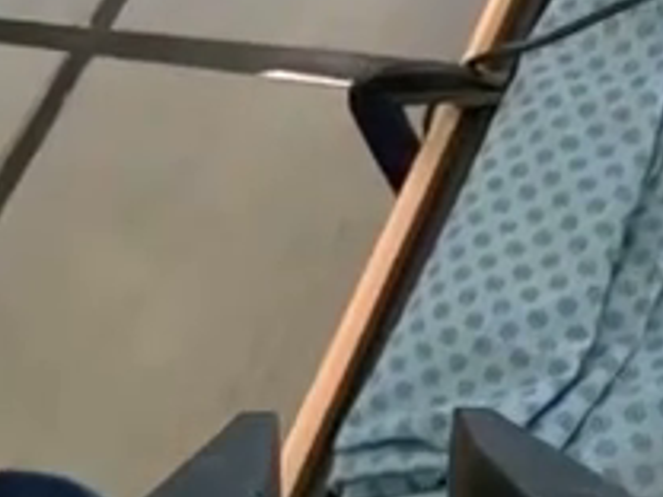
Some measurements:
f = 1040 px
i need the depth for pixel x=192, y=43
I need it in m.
2.1
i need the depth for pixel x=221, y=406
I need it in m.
1.7
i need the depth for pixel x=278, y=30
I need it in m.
2.0
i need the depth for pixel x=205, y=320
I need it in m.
1.8
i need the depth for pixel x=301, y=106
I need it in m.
1.9
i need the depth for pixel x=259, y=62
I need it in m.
2.0
